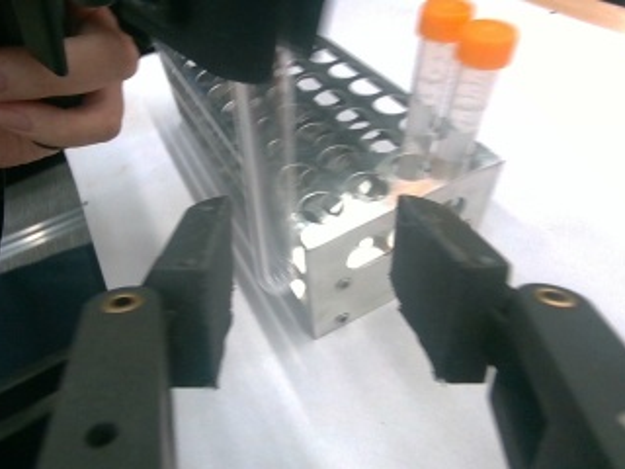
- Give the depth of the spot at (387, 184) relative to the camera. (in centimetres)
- Looks like 18.9 centimetres.
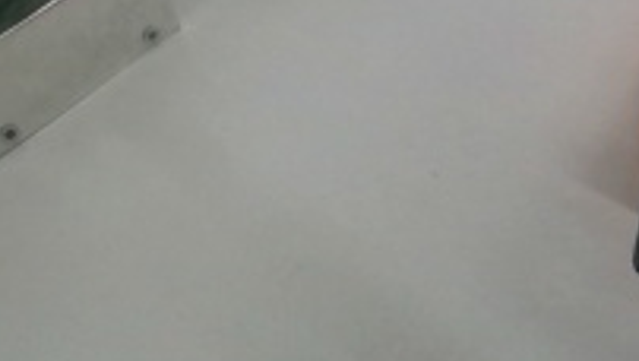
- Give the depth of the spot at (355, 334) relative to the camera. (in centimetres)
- Looks like 19.5 centimetres.
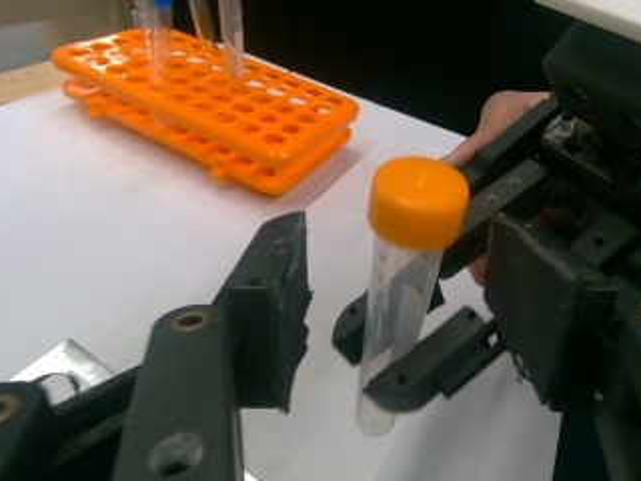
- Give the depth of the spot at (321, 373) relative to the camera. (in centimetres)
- Looks like 24.0 centimetres.
